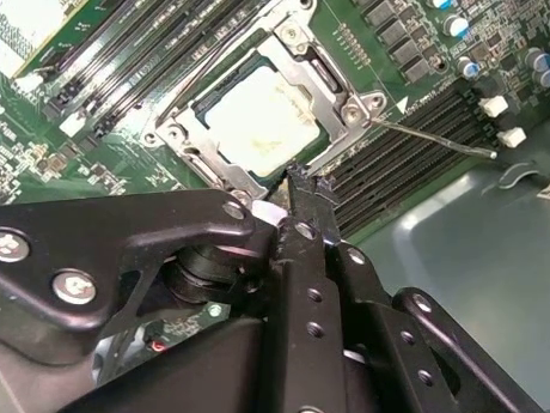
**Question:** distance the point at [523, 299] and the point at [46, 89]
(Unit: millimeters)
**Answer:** 221 millimeters

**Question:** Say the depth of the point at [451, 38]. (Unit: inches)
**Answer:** 8.4 inches

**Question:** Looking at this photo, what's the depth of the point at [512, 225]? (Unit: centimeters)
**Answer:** 21.3 centimeters

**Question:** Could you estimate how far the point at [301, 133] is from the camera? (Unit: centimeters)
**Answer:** 22.4 centimeters

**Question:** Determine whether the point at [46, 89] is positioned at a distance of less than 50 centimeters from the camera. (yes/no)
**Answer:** yes

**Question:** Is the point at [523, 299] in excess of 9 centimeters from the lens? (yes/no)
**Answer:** yes

